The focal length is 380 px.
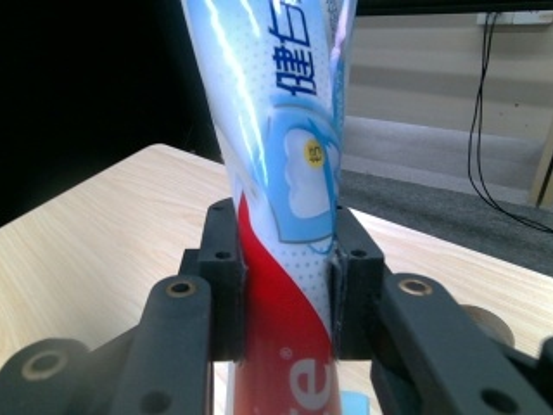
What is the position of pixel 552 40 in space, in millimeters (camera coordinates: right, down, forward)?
(696, -424, 1019)

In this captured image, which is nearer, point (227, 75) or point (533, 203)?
point (227, 75)

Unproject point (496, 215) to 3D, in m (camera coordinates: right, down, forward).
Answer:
(0.730, 0.026, 1.321)

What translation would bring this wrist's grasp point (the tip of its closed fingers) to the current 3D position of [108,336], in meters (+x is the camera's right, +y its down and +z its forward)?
(-0.152, 0.111, 0.216)

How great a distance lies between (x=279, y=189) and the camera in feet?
0.261

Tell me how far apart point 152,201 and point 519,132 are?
1.156 m

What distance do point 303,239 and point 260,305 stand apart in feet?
0.056

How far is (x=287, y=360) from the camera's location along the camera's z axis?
0.080 m

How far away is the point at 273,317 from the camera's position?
81 millimetres

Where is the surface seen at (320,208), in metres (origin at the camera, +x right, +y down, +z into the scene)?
(0.009, 0.000, 0.082)

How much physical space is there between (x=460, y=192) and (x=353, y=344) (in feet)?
4.943

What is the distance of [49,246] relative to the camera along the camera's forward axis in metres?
0.452

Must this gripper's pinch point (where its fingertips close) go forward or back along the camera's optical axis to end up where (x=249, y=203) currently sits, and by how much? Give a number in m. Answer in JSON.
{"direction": "back", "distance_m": 0.030}

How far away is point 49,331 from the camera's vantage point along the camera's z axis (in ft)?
1.124

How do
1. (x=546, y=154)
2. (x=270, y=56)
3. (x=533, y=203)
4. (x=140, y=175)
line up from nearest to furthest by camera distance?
1. (x=270, y=56)
2. (x=140, y=175)
3. (x=546, y=154)
4. (x=533, y=203)

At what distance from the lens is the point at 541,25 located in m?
1.012

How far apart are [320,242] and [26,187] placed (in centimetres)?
94.5

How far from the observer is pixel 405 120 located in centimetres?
139.8

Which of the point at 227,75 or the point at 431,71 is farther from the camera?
the point at 431,71

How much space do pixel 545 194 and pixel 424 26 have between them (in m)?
0.649

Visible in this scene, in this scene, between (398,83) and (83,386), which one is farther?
(398,83)

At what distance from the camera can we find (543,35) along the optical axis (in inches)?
40.23

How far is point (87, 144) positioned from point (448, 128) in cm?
114.0

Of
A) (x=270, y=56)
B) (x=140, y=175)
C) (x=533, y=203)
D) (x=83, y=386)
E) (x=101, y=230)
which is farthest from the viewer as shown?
(x=533, y=203)

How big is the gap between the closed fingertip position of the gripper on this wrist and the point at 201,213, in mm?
360

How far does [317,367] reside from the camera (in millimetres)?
81

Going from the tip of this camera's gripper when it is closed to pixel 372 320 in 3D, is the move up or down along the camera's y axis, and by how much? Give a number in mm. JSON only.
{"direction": "down", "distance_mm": 17}
